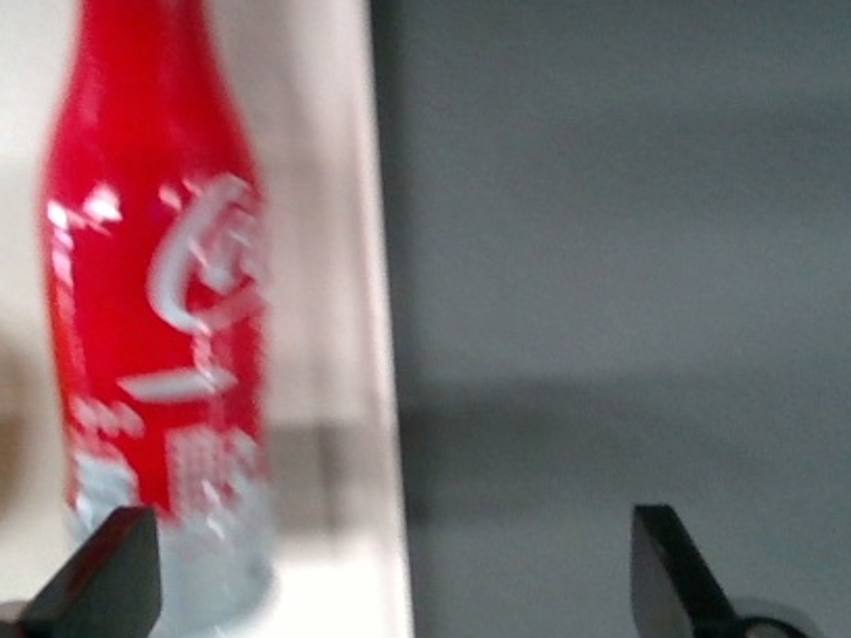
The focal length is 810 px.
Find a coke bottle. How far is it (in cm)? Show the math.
Pixel: (151, 213)
Opposite edges: (43, 247), (261, 241)
Size in pixels = sqrt((261 - 43)**2 + (247 - 241)**2) = 218 px
Physical size ~ 4.7 cm
Distance = focal length * physical size / size in pixels = 810 * 4.7 / 218 = 17.5 cm
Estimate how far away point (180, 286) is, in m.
0.176
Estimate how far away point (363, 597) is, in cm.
24.6
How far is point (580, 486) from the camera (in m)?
0.244
